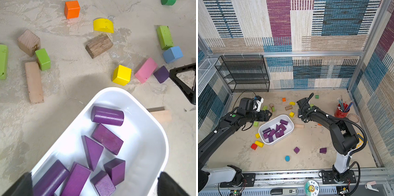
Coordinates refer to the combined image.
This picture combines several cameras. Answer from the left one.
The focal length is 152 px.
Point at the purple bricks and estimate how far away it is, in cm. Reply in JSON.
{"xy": [107, 139], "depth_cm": 28.7}
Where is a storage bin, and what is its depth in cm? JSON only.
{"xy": [156, 130], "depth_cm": 27.4}
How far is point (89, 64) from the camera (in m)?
0.333
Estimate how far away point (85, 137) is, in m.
0.264
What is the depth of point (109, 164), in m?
0.272
